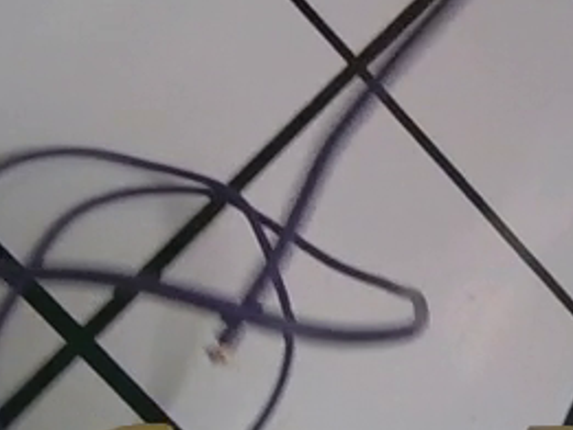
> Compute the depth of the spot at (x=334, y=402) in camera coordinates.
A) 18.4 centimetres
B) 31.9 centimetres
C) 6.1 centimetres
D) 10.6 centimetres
A)
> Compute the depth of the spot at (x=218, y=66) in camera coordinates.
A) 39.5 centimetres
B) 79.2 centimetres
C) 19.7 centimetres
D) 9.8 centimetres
C)
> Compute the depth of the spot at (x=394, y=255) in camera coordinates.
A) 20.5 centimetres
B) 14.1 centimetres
A)
